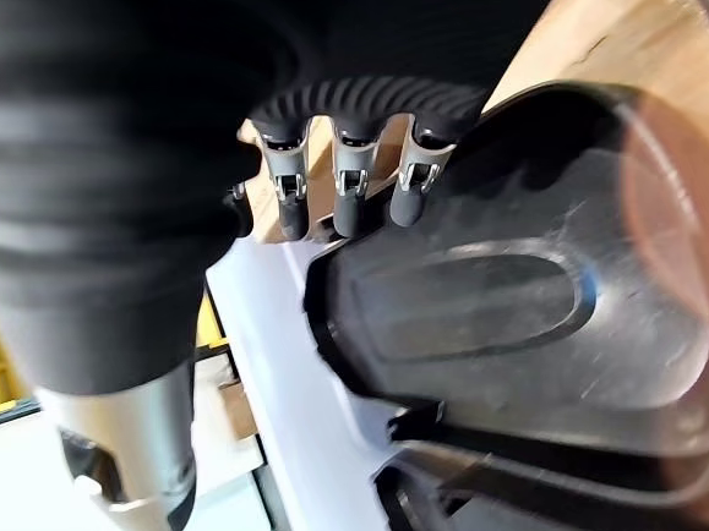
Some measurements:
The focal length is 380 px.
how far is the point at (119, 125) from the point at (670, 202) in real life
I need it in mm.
132
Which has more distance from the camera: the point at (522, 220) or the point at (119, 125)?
point at (522, 220)
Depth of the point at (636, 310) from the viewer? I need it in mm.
124
